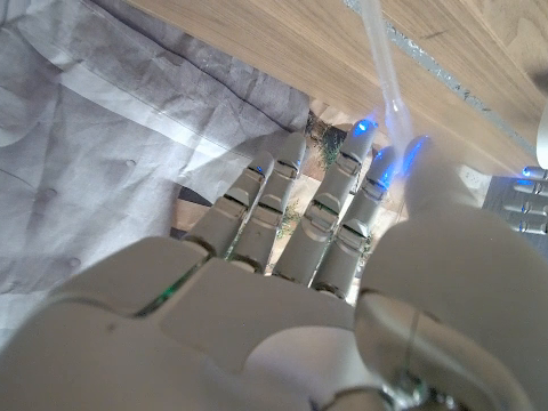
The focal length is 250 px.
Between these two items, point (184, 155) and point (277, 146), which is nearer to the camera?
point (184, 155)

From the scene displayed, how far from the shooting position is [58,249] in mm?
417

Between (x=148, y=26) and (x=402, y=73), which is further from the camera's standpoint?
(x=148, y=26)

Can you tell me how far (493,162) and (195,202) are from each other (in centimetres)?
73.7

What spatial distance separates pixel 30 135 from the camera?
0.380m

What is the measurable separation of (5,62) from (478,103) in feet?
2.075

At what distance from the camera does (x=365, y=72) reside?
14.47 inches

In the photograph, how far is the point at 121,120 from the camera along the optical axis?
1.354ft

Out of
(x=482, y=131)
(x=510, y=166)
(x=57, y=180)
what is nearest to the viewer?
(x=57, y=180)

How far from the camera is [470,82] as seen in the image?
30.6 centimetres

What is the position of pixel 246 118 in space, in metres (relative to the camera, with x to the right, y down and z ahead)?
(-0.050, -0.155, 0.506)

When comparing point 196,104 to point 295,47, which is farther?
point 196,104

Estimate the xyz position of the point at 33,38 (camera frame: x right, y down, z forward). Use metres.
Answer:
(-0.301, -0.196, 0.372)

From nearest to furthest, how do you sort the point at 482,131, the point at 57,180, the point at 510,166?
the point at 57,180 → the point at 482,131 → the point at 510,166

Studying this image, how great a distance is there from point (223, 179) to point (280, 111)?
17.1 cm

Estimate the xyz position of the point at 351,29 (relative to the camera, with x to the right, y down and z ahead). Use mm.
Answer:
(89, -184, 285)

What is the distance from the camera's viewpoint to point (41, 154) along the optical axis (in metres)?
0.388

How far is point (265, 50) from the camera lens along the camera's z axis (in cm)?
40.4

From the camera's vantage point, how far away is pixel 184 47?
1.431 ft

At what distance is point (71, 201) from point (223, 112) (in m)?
0.262

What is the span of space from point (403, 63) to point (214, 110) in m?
0.314

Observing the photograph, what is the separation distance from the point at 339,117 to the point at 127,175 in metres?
0.420

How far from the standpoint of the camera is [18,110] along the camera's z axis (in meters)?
0.373
